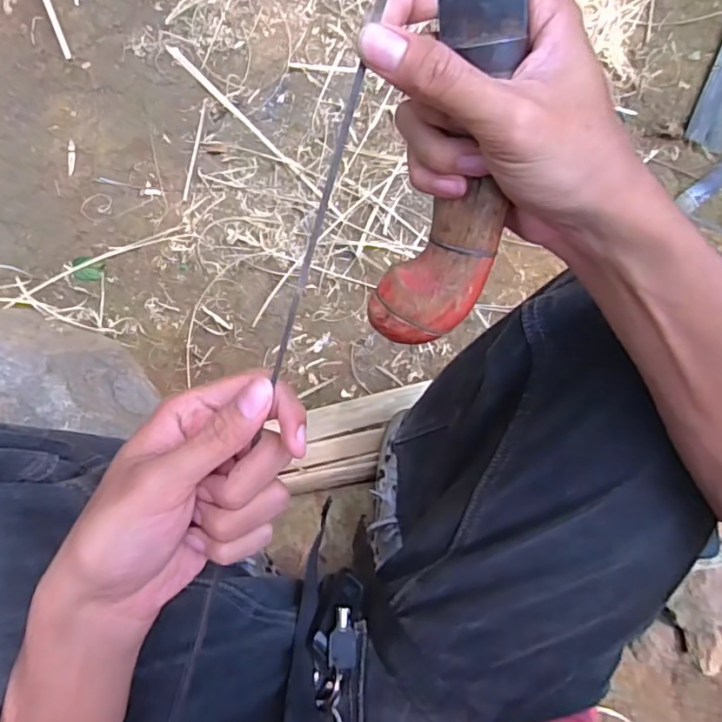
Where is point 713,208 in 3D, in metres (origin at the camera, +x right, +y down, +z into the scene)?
(0.642, -0.293, 1.050)

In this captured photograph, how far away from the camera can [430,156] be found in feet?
0.72

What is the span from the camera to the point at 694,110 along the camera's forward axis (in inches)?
41.69

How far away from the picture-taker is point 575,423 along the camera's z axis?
348 mm

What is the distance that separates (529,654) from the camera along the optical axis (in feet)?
1.32

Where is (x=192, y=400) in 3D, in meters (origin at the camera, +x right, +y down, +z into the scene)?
(-0.078, 0.016, 0.249)

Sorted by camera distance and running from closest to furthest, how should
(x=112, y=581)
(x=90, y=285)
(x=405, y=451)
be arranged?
(x=112, y=581)
(x=405, y=451)
(x=90, y=285)

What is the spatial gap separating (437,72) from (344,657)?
0.39 m

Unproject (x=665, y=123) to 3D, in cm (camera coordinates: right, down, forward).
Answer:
(56.0, -45.1, 103.1)

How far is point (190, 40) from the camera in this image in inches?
35.47

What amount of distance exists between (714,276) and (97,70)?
1.01 meters

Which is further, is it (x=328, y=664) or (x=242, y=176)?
(x=242, y=176)

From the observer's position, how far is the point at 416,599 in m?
0.43

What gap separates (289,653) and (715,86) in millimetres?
1222

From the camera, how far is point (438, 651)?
0.41 m

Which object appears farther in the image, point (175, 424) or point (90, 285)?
point (90, 285)

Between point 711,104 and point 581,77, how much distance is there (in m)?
1.11

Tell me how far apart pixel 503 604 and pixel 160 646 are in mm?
220

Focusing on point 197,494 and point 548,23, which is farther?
point 197,494

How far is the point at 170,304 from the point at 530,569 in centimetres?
70.0

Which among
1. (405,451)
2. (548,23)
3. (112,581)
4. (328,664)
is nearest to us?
(548,23)

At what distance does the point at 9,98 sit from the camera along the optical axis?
0.85m

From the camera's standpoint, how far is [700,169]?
3.472ft
